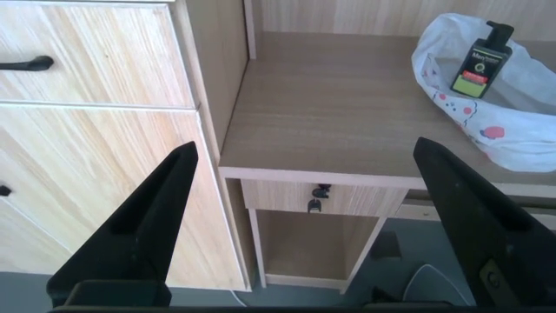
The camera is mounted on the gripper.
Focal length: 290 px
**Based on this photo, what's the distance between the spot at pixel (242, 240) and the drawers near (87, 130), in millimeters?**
About 430 millimeters.

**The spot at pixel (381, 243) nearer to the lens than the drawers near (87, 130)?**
No.

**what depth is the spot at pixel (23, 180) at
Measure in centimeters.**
About 52.6 centimeters.

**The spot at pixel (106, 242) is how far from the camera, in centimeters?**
About 7.8 centimeters.

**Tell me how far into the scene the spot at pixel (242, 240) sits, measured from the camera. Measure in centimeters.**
About 71.2 centimeters.

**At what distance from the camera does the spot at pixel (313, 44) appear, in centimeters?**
About 70.0 centimeters.

